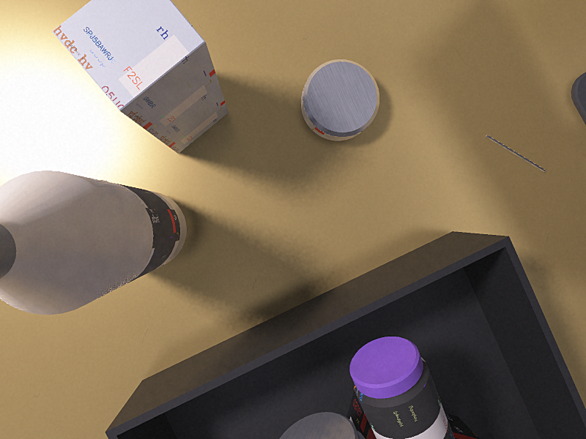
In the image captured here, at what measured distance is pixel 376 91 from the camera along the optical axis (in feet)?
1.575

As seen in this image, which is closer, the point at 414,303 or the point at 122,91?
the point at 122,91

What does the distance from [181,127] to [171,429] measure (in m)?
0.335

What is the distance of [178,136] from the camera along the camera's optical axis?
441 mm

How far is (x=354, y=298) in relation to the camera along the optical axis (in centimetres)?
43.5

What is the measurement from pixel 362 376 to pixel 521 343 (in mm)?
211

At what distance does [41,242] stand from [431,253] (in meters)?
0.371

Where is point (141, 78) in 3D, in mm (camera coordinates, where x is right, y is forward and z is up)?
(-102, 294, 94)

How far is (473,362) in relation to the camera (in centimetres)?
52.4

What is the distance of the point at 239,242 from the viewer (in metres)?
0.506

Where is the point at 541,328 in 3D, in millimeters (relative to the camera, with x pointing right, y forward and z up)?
(231, 407, -101)

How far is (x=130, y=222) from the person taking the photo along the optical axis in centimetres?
29.1

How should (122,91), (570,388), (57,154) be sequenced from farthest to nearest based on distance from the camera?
1. (57,154)
2. (570,388)
3. (122,91)

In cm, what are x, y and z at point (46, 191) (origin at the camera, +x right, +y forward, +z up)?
(-13.7, 24.4, 1.6)

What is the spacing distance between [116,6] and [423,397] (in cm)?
36.5

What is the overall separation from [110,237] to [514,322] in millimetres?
402

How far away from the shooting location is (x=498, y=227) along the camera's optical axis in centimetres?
52.8

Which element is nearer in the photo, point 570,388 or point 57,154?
point 570,388

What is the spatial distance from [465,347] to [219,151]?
1.218 ft

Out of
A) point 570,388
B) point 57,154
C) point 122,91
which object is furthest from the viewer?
point 57,154

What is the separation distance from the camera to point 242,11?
1.652 ft

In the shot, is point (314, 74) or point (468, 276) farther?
point (468, 276)

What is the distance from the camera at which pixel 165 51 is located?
11.61 inches
